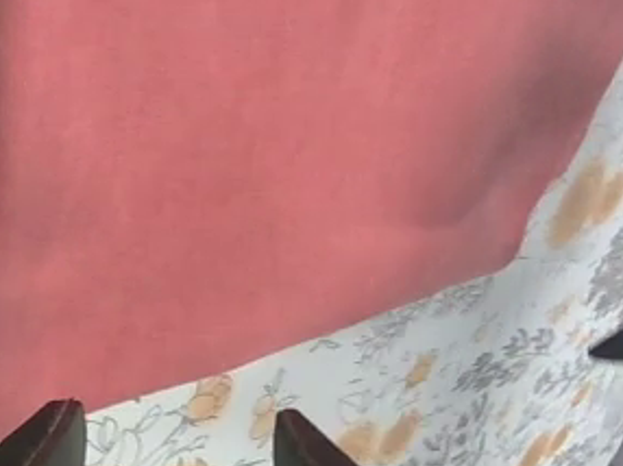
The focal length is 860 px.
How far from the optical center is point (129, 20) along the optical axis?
6.01 inches

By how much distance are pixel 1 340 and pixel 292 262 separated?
0.290ft

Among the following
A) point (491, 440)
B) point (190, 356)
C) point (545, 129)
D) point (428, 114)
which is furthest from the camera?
point (491, 440)

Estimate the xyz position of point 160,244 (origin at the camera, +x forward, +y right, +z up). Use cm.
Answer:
(18.4, -3.3, -0.3)

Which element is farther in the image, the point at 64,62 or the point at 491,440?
the point at 491,440

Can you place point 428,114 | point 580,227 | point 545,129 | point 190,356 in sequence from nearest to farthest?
1. point 190,356
2. point 428,114
3. point 545,129
4. point 580,227

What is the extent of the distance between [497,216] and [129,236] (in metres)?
0.177

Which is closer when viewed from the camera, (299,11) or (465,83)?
(299,11)

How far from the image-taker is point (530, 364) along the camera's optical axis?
490mm

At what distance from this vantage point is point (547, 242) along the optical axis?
0.427m

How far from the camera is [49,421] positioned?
0.124 metres

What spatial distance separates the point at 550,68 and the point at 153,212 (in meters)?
0.159

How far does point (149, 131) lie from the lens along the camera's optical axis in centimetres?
16.8

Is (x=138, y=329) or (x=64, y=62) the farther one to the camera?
(x=138, y=329)

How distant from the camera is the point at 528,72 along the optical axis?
27.7cm

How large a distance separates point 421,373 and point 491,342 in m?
0.062

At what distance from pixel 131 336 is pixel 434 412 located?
25.4 cm

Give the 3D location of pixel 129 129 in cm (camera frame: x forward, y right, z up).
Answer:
(16.3, -3.5, 2.0)

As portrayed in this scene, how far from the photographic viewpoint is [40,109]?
0.471 feet

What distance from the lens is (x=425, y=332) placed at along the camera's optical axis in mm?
366

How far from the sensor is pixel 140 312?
0.625ft

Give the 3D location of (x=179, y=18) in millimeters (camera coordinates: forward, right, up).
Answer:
(163, -25, 40)

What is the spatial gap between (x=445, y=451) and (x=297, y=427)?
34.5 centimetres
